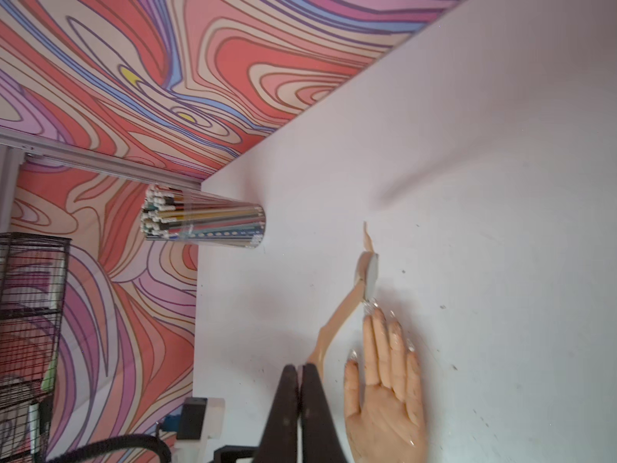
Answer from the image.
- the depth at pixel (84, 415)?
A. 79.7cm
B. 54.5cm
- B. 54.5cm
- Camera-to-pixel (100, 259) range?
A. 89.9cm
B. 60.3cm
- B. 60.3cm
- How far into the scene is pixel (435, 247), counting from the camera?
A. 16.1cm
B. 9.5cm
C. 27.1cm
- C. 27.1cm
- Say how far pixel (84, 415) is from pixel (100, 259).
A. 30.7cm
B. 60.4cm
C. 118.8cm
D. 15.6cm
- A. 30.7cm
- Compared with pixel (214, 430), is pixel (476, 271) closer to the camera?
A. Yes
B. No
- A. Yes
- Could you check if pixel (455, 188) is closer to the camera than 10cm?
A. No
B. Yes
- A. No
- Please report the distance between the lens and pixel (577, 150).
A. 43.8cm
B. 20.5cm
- B. 20.5cm
